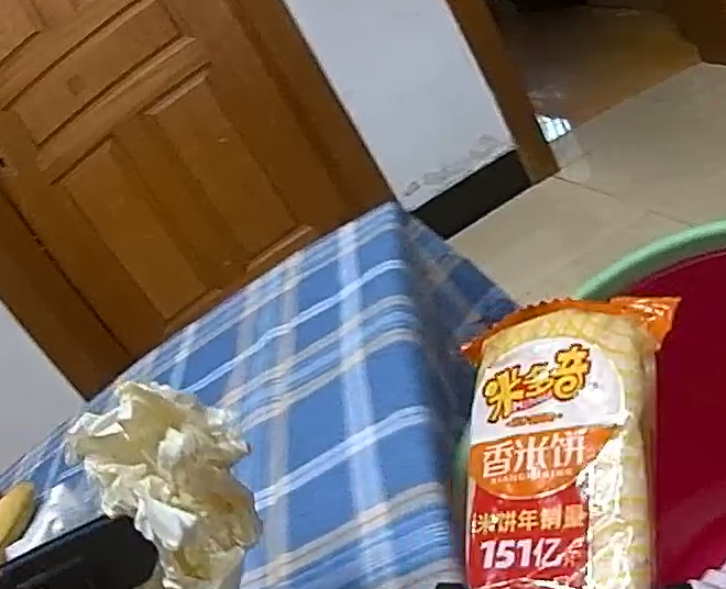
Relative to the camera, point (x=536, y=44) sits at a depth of 3477 millimeters.
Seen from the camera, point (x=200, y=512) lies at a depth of 161 millimeters.
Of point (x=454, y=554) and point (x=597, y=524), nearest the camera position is point (x=597, y=524).
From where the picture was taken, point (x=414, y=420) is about 278 millimeters away.
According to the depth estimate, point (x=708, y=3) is 1918 millimeters from the camera.
